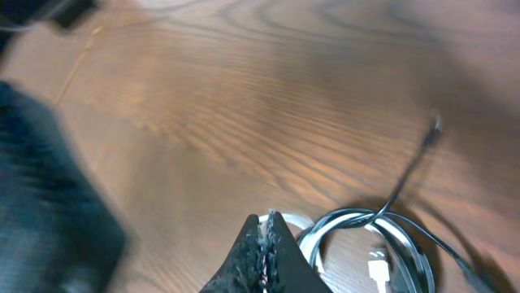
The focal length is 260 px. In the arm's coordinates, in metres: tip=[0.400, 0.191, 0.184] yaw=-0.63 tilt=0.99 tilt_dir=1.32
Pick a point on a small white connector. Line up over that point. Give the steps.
Small white connector: at (378, 264)
Spot straight below the gripper: (358, 263)
Gap right in the image ≈ 0.016 m
Gap up in the image ≈ 0.000 m
Image right, in the arm's axes = (cos(yaw), sin(yaw)) = (cos(-0.63), sin(-0.63)) = (0.808, -0.589)
Image up, in the arm's axes = (-sin(yaw), cos(yaw)) = (0.589, 0.808)
Move = gap right × image right + gap up × image up = 0.016 × (0.808, -0.589) + 0.000 × (0.589, 0.808) = (0.013, -0.009) m
New position = tip + move = (0.400, 0.191) + (0.013, -0.009) = (0.413, 0.182) m
Length of the move = √(0.013² + (-0.009)²) = 0.016 m
Lined up before moving (within 0.02 m)? 0.016 < 0.02, so yes
